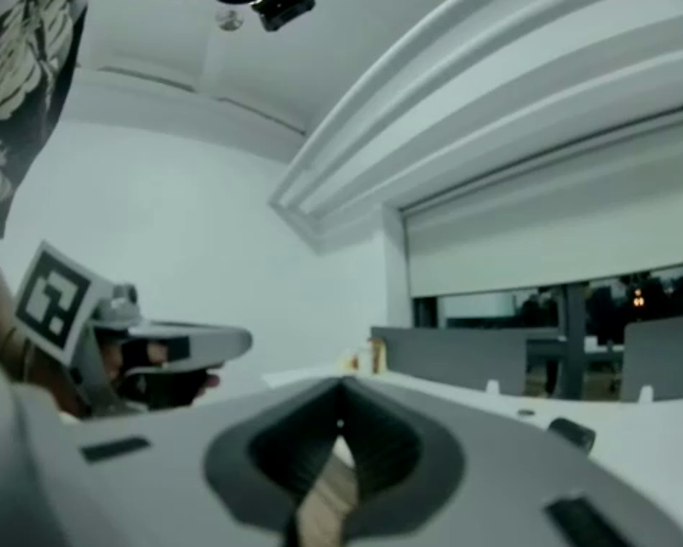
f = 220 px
### Could you estimate how far the surface at <510, 239> is from the camera? Tell me briefly.
Estimated at 0.90 m.

### In this picture, how far from the camera is the surface at <281, 119>? Tell me briefly.
2.04 m or so.

### Find the depth of the surface at <194, 239>. Tell me briefly.
About 1.36 m.

### Can you tell how far the surface at <369, 203> is from the camera? Tell me briefly.
About 1.48 m.

### What's the distance from my viewpoint to the surface at <244, 236>? Tell me briefly.
Looks like 1.60 m.

### From this vantage point, how far off is the surface at <399, 356>? Tell me briefly.
Looks like 1.05 m.

### Please report the distance between the lens and the surface at <333, 75>. Tell me briefly.
Roughly 1.69 m.

